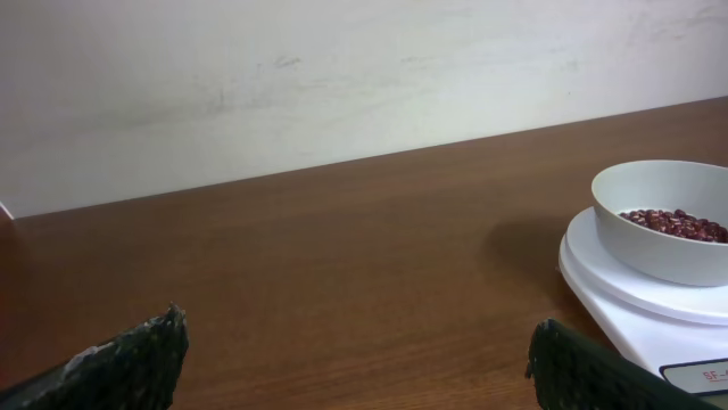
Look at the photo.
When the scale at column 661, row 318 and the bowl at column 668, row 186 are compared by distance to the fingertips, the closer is the scale.
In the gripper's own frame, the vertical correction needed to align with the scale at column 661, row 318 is 10.8 cm down.
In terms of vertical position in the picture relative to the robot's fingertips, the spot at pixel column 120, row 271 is further up.
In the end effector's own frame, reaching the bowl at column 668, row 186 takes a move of 26.0 cm right, 5.1 cm down and 21.9 cm forward.
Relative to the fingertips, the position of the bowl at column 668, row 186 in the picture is higher.
